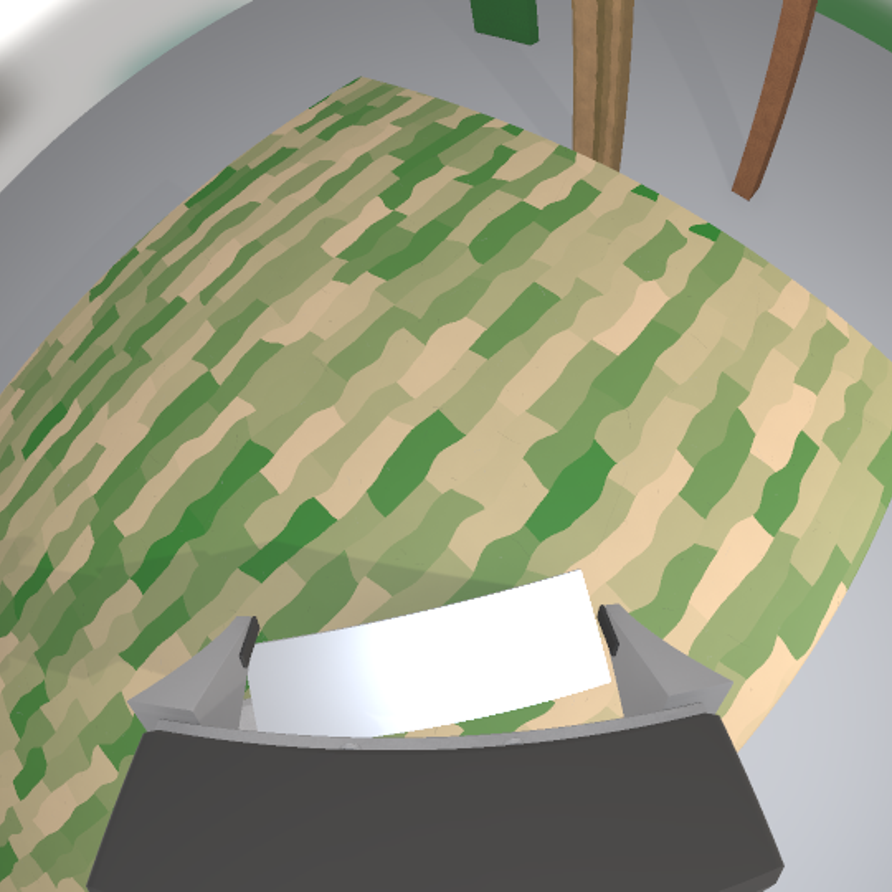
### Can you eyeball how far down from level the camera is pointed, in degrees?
67

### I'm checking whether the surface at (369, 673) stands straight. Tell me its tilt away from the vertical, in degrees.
90

